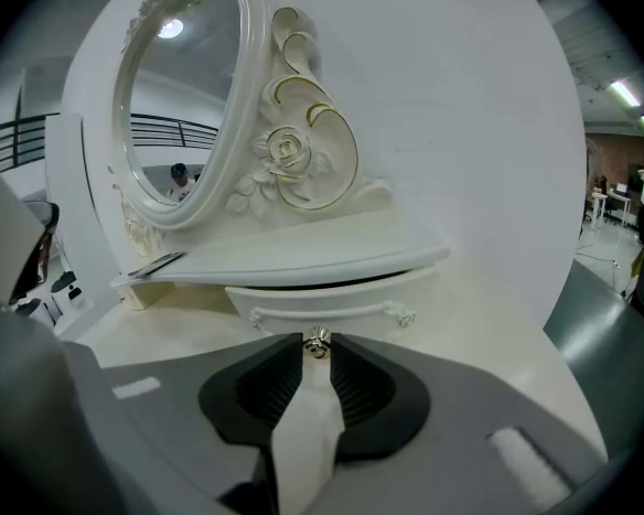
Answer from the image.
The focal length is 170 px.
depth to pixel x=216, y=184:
21.8 centimeters
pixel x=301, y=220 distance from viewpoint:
22.9 centimeters
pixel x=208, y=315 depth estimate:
23.1 centimeters
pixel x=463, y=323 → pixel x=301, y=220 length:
22.8 centimeters
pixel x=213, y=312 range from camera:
23.4 centimeters
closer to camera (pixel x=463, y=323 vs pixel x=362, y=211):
Pixel x=463, y=323
